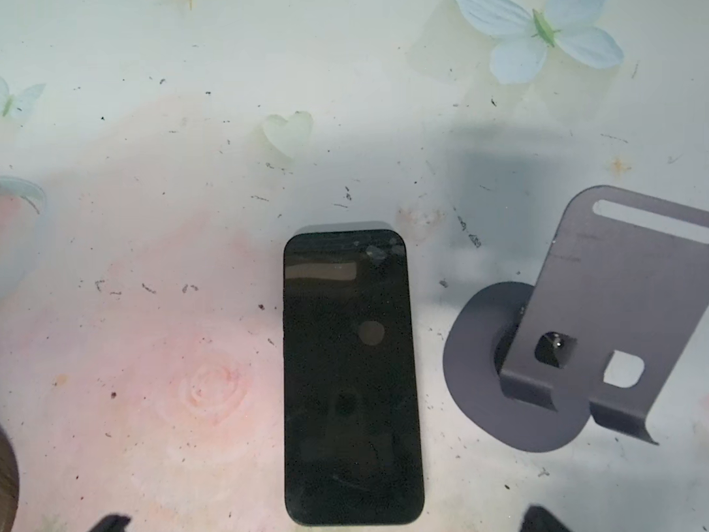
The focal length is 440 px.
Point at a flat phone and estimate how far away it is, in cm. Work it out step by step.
Location: (352, 373)
Opposite edges: (284, 378), (415, 376)
Size in pixels = √((415 - 284)² + (378 - 376)²) = 131 px
Real size ≈ 7.1 cm
Depth = focal length · real size / size in pixels = 440 · 7.1 / 131 = 23.8 cm
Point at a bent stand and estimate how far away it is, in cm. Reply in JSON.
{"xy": [629, 305], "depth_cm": 17.0}
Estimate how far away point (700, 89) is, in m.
0.289
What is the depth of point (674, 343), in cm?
17.0
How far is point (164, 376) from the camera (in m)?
0.253
